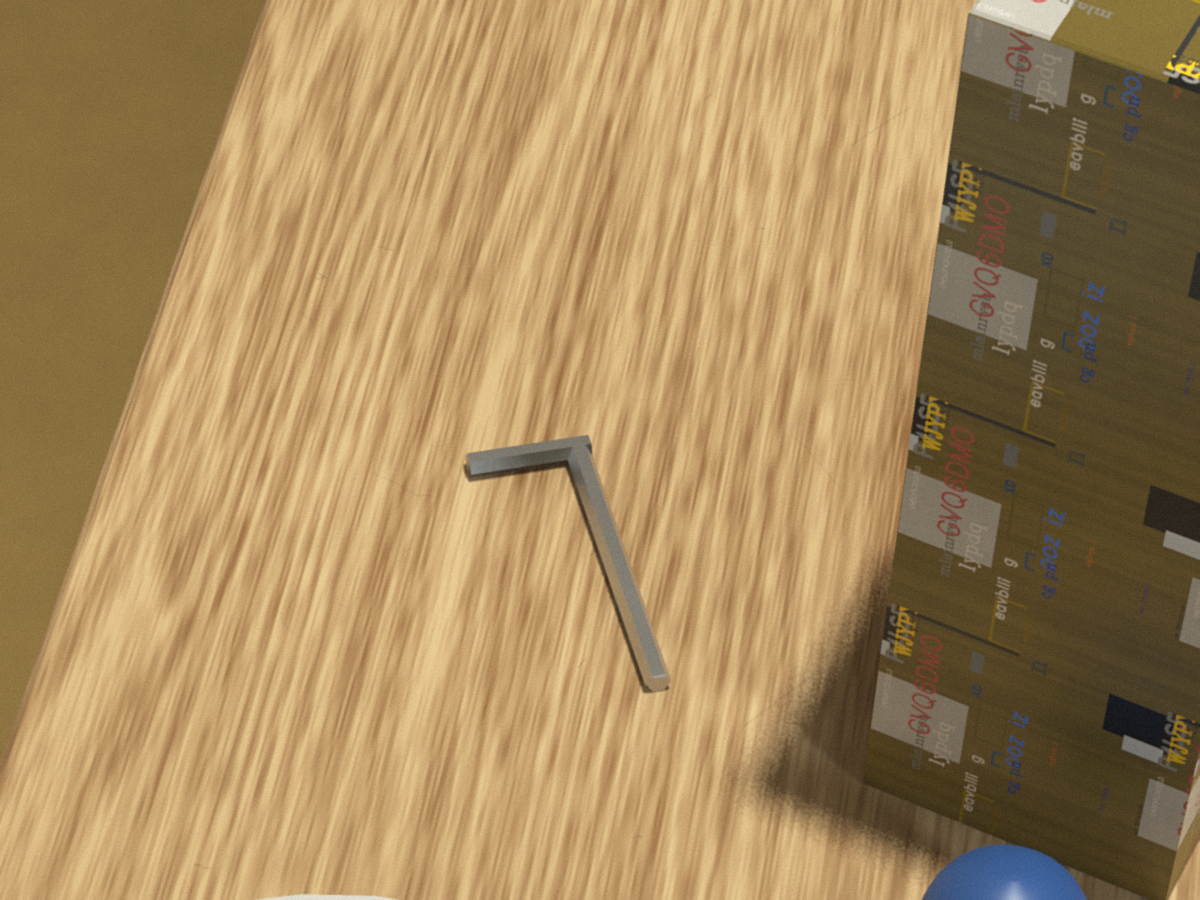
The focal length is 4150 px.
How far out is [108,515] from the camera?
916 millimetres

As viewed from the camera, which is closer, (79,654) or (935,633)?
(935,633)

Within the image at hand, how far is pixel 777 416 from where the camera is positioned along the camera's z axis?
94.6 centimetres

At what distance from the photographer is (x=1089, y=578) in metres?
0.798

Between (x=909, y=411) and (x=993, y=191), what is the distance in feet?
0.680

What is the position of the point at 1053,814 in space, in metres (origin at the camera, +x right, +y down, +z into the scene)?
(0.093, 0.074, 0.848)

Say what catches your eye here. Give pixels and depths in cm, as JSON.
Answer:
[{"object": "hex key", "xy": [601, 531], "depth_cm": 91.2}]

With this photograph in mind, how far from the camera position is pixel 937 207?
99.8 centimetres

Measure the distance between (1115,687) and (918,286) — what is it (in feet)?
0.611

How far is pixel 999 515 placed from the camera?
799 millimetres

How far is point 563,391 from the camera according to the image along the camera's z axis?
0.949 metres

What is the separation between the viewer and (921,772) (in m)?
0.859

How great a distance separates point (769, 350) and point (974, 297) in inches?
7.83

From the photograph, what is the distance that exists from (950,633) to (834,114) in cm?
22.7

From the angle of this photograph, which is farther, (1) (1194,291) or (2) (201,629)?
(2) (201,629)

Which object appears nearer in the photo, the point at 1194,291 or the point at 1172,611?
the point at 1194,291

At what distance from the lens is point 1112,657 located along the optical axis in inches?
31.88

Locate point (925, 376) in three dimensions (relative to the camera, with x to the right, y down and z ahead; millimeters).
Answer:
(61, -14, 784)
